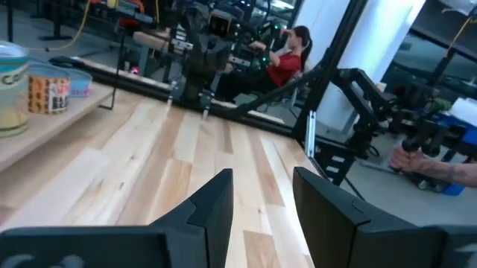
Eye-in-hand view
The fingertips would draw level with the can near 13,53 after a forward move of 18.8 cm.
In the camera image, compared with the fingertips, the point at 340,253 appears lower.
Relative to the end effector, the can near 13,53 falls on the left.
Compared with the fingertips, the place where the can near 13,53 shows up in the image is higher.
